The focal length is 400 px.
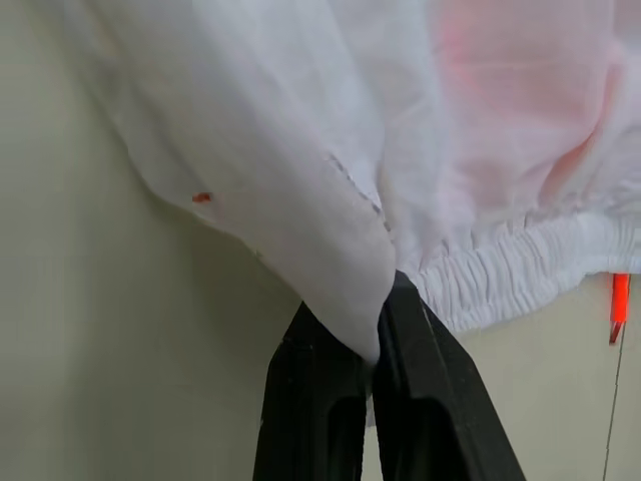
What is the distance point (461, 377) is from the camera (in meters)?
0.061

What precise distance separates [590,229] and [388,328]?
0.092 metres

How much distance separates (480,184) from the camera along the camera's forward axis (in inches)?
3.88

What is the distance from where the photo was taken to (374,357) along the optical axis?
0.214 feet

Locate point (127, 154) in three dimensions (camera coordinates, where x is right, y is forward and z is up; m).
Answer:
(-0.037, 0.078, 0.017)

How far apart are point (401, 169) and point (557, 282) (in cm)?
6.2

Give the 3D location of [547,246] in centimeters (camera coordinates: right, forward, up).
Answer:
(6.6, 11.1, -0.2)

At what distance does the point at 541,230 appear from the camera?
11.2 cm

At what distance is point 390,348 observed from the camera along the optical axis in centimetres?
6.3

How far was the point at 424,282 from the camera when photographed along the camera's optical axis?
98mm

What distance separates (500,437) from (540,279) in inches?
2.65

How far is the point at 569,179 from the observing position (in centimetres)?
11.1

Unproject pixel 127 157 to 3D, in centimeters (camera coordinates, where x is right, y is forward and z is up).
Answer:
(-3.7, 7.8, 1.6)

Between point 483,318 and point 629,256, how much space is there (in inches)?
2.50

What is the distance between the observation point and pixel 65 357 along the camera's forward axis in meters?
0.077

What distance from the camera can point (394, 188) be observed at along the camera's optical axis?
0.289 ft
